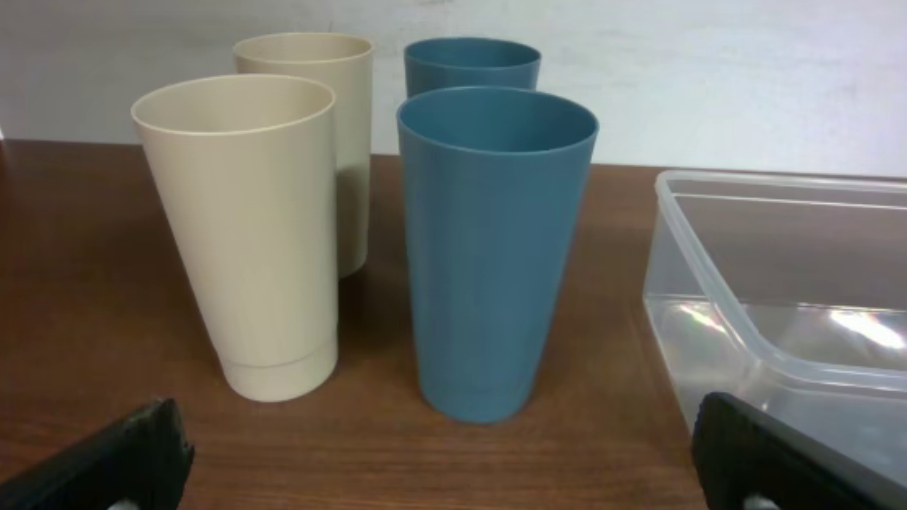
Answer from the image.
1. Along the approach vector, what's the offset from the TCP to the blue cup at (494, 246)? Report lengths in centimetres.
approximately 13.0 cm
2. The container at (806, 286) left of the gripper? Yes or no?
no
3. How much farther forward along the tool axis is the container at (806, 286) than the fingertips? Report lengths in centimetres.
approximately 25.9 cm
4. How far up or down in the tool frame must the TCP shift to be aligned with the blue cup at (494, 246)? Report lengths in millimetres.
down by 31 mm
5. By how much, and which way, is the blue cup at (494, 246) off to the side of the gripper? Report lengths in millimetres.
right by 21 mm
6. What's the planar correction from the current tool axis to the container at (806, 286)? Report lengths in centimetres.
right by 26.3 cm; down by 13.0 cm
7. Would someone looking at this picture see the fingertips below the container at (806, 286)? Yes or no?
yes
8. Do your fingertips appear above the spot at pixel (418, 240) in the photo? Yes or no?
no
